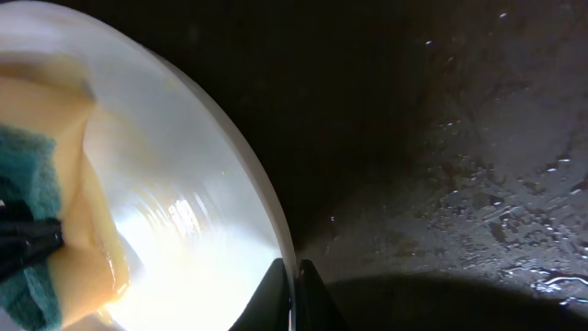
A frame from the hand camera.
- the sponge forward offset from the jaw tips along the tool axis: 4.4 cm
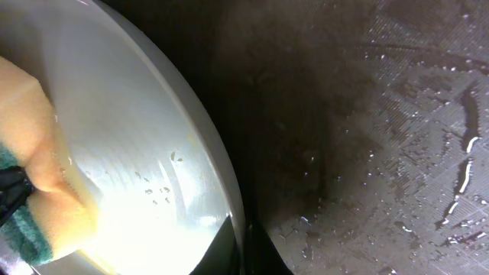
- the sponge forward offset from the jaw tips along the tool axis: 3.0 cm
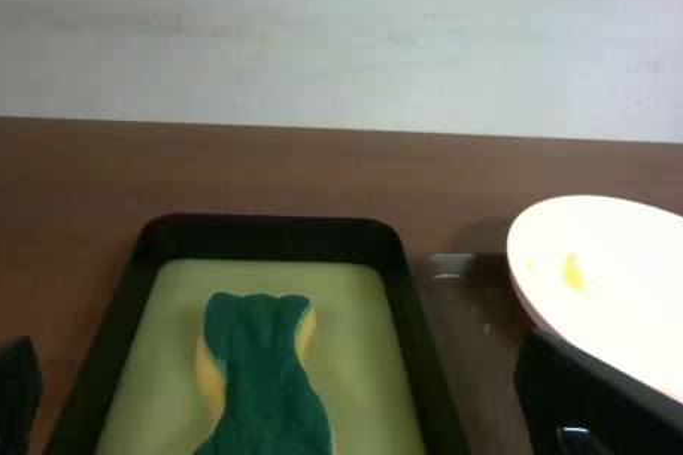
- the plate at 636,284 forward offset from the jaw tips along the tool axis: 22.5 cm
